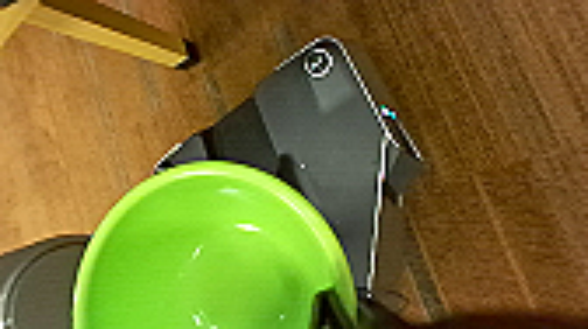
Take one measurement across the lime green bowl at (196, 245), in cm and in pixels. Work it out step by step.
Physical span ~ 12.2 cm
Edges: (89, 245), (337, 245)
Apparent span = 337 - 89 = 248 px
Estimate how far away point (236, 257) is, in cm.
17.4
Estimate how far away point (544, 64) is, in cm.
69.3
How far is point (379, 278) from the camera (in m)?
0.616
